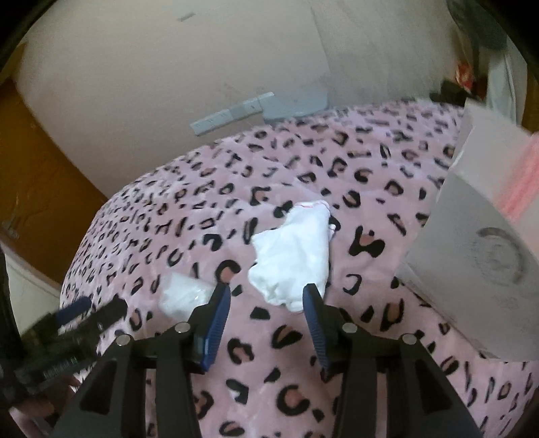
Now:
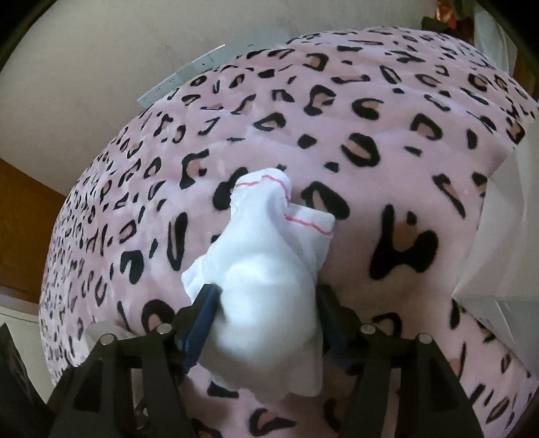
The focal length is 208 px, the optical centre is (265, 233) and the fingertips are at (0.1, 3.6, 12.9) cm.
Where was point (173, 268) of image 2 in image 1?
[246, 243]
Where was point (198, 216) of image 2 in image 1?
[264, 219]
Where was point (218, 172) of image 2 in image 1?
[276, 201]
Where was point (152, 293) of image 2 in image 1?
[227, 256]
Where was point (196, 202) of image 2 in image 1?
[263, 213]
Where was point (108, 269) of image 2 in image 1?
[188, 243]
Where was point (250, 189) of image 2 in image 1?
[306, 209]
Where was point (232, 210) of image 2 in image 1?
[288, 218]
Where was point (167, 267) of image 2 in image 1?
[242, 243]
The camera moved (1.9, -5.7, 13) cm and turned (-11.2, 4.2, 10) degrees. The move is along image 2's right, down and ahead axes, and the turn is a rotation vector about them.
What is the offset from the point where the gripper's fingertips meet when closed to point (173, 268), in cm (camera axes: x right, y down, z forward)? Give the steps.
In image 1: (246, 243)
Lens distortion: small
Without the rotation = (246, 243) rotated by (11.2, -4.2, -10) degrees = (229, 207)
Shift in y = 207 - 268 = -61 px
Pixels from centre = 207 - 233 = -26 px
Depth = (focal length * move down - pixels from centre * move ahead) / shift = (208 * (-5.7) - (-26) * 13) / (-61) = (-1185.6 - (-338)) / (-61) = -847.6 / (-61) = 13.9 cm
Right of the camera ~ -6.7 cm
Down from the camera ~ 2.6 cm
From the fingertips = (right, down, depth) - fingertips = (-6.7, 2.6, 13.9) - (0.1, 3.6, 12.9) = (-6.8, -1.0, 1.0) cm
Between the fingers? no
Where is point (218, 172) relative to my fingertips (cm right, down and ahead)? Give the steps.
In image 1: (276, 201)
Lens distortion: too large to triangulate
Estimated depth ~ 16.1 cm
Right of the camera ~ -3.8 cm
Down from the camera ~ -4.9 cm
From the fingertips = (right, down, depth) - fingertips = (-3.8, -4.9, 16.1) - (0.1, 3.6, 12.9) = (-3.9, -8.5, 3.2) cm
Between the fingers? no
